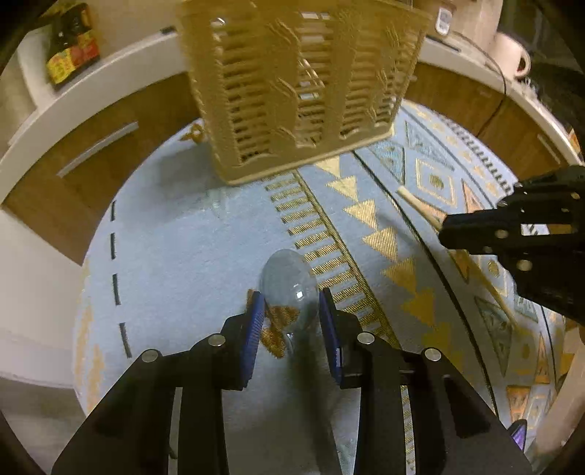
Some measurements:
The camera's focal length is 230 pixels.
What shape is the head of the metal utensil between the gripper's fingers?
Rounded oval
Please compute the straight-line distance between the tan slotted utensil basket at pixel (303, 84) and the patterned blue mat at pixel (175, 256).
Around 14.8 centimeters.
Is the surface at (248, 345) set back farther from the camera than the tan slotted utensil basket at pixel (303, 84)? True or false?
False.
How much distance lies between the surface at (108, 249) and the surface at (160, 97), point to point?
Around 18.1 centimeters.
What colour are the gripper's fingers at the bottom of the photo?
The gripper's fingers are black.
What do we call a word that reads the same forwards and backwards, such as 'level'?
A word that reads the same both ways is called a palindrome.
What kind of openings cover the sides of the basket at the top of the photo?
Rows of narrow slots
